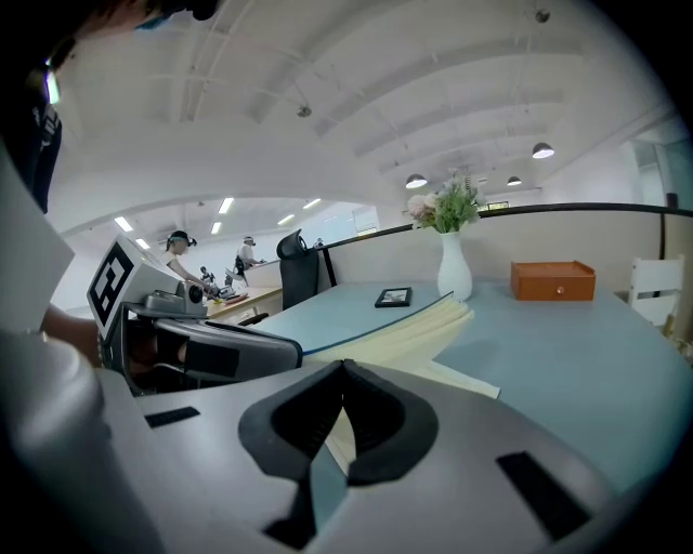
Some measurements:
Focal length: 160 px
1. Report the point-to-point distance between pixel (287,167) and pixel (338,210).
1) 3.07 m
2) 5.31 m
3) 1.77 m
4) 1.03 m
1)
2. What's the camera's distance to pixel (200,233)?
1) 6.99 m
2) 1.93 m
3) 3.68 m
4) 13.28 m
3)
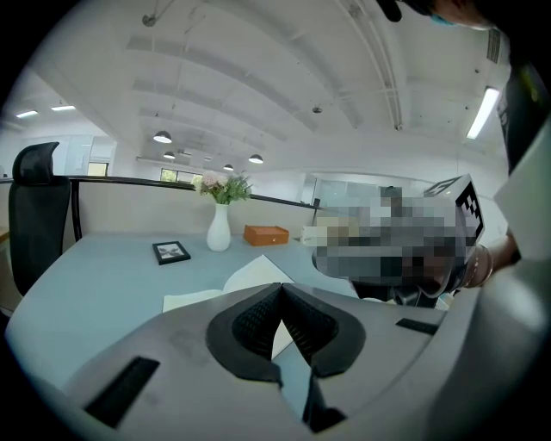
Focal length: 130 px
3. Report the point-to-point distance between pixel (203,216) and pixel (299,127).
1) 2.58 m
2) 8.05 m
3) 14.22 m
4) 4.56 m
4)
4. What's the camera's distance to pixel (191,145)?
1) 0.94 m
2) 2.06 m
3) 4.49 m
3)
